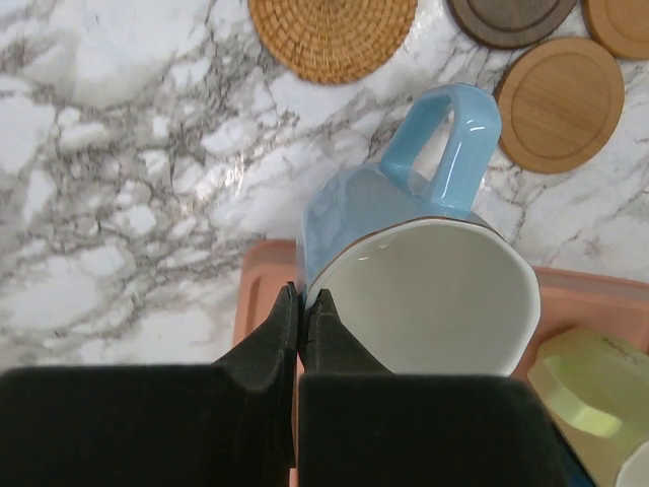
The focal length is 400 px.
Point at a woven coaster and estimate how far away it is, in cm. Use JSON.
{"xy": [332, 41], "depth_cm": 25.6}
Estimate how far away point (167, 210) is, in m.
0.288
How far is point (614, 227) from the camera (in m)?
0.305
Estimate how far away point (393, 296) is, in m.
0.175
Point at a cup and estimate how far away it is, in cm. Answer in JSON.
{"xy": [436, 294], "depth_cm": 16.7}
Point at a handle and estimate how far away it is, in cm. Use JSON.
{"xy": [562, 401], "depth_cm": 21.6}
